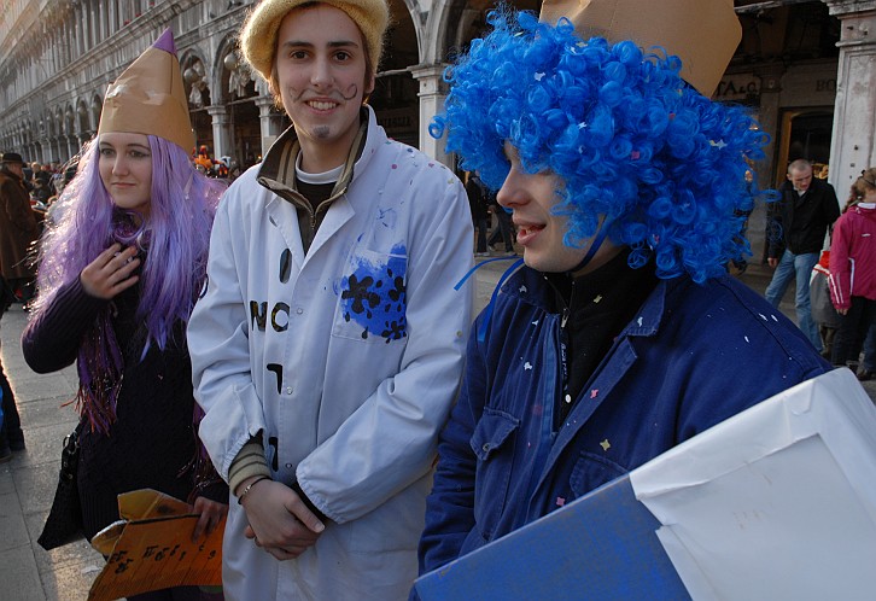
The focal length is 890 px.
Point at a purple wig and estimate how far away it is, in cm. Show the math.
Position in the image: (159, 268)
Endpoints: (85, 413), (164, 140)
Size in the image = √((164 - 85)² + (413 - 140)²) = 284 px
Real size ≈ 62.8 cm
Depth = focal length × real size / size in the image = 890 × 62.8 / 284 = 196.8 cm
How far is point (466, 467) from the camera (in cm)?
151.9
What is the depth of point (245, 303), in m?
1.73
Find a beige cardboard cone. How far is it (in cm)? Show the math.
Position in the image: (150, 97)
Endpoints: (146, 134), (165, 29)
Size in the image = √((165 - 146)² + (134 - 29)²) = 107 px
Real size ≈ 24.2 cm
Depth = focal length × real size / size in the image = 890 × 24.2 / 107 = 201.3 cm
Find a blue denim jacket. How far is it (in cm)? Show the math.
Position in the image: (612, 409)
Endpoints: (427, 500), (782, 315)
Size in the image = √((782 - 427)² + (500 - 315)²) = 400 px
Real size ≈ 56.7 cm
Depth = focal length × real size / size in the image = 890 × 56.7 / 400 = 126.2 cm
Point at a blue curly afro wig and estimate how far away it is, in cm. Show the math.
Position in the image: (608, 140)
Endpoints: (461, 58), (743, 217)
Size in the image = √((743 - 461)² + (217 - 58)²) = 324 px
Real size ≈ 47.1 cm
Depth = focal length × real size / size in the image = 890 × 47.1 / 324 = 129.4 cm
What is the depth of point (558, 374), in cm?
135.2
